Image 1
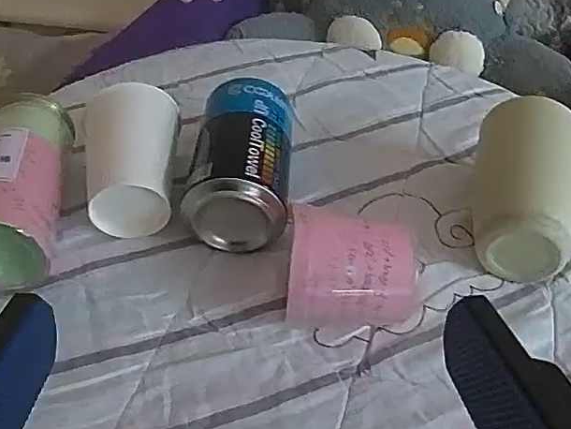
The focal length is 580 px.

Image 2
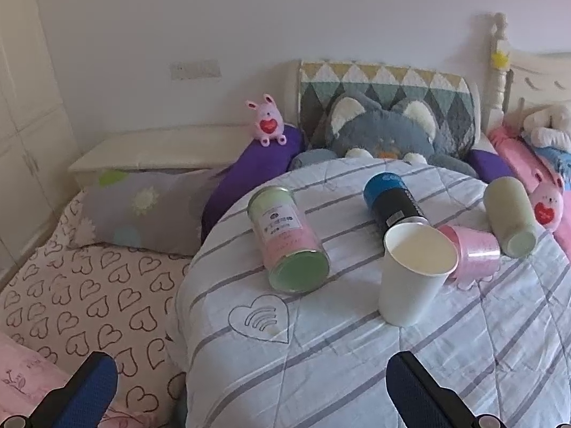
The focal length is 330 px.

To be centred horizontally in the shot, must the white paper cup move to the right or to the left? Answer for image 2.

Left.

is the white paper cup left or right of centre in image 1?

Left.

